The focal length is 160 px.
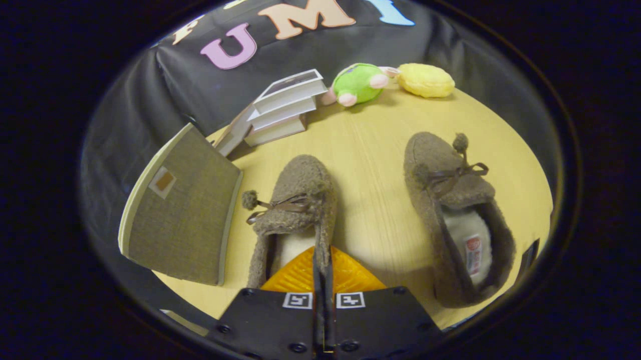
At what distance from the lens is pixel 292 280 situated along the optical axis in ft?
0.295

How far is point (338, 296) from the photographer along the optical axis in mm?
67

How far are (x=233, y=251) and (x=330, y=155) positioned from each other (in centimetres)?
25.9

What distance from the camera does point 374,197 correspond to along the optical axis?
0.221 m

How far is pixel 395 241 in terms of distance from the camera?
0.174m

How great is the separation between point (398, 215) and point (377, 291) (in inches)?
5.67

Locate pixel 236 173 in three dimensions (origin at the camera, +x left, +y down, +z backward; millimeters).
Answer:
(188, -32, -313)

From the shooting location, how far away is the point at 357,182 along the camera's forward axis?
24.4 centimetres

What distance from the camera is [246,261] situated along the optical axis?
206 millimetres

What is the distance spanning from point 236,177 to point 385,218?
0.295 metres

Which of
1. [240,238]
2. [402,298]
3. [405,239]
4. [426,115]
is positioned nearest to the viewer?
[402,298]

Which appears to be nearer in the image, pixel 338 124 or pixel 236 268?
pixel 236 268

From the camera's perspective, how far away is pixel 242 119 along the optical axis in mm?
354

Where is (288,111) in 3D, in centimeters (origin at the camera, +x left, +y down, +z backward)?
(8.1, -19.3, -32.5)

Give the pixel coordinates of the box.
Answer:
[183,207]

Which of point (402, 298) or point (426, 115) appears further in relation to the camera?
point (426, 115)

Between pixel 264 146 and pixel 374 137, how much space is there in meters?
0.254

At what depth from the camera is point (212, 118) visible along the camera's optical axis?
0.677m
